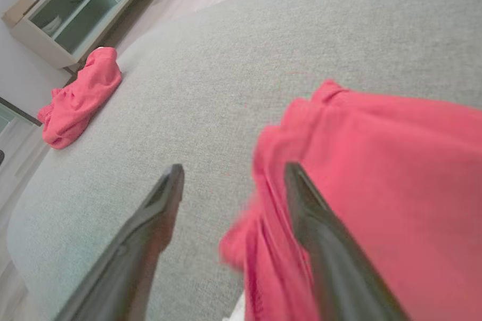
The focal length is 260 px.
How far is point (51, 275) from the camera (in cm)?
27.2
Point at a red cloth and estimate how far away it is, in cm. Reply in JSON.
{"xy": [65, 116], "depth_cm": 38.2}
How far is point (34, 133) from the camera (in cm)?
189.9
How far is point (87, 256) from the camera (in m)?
0.244
